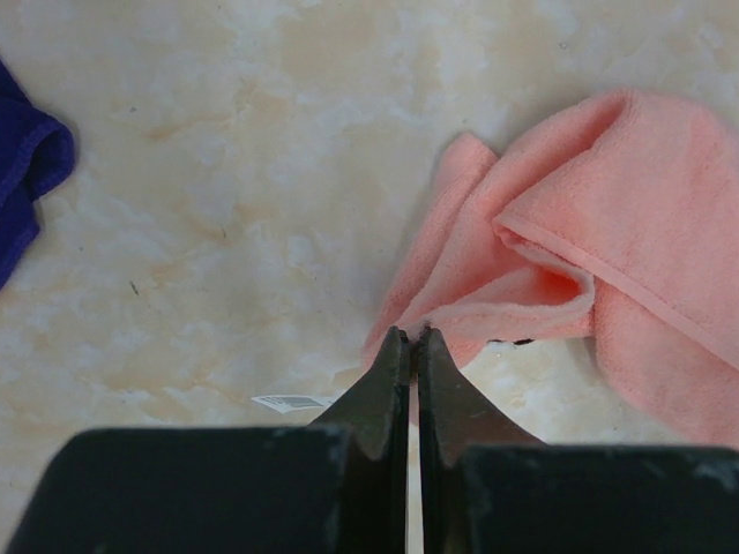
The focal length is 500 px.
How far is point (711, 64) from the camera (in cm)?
25.6
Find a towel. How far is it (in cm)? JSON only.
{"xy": [631, 236], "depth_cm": 25.8}
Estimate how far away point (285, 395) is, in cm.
26.8
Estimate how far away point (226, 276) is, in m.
0.26
